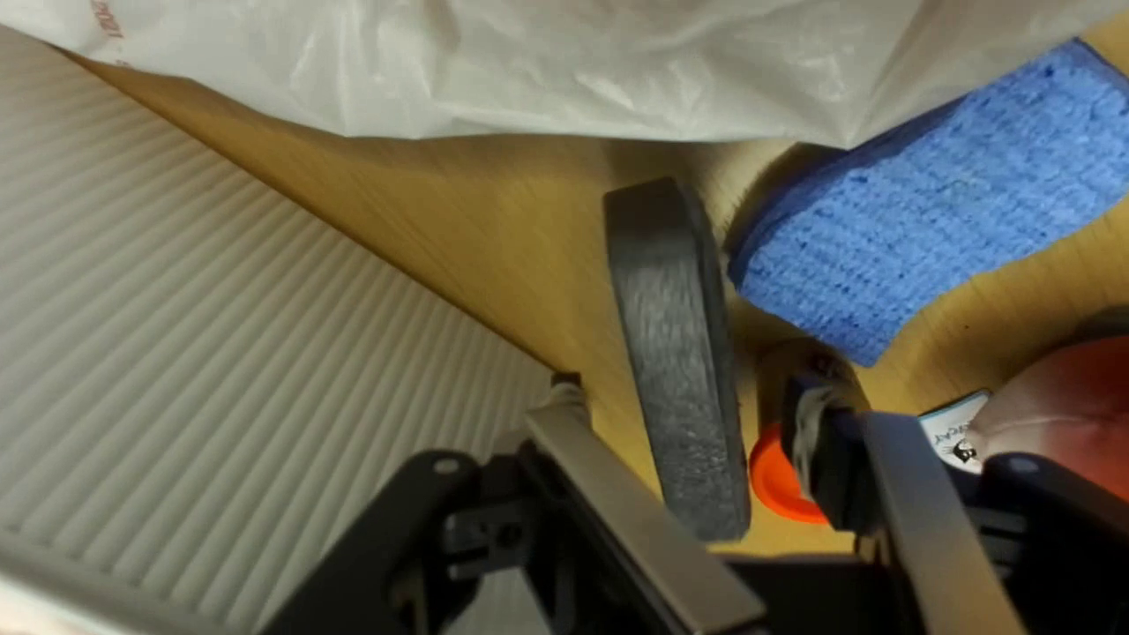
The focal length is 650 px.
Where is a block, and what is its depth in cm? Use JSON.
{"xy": [670, 335], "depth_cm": 16.9}
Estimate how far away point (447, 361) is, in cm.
24.9
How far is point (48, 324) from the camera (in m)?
0.166
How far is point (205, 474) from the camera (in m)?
0.167
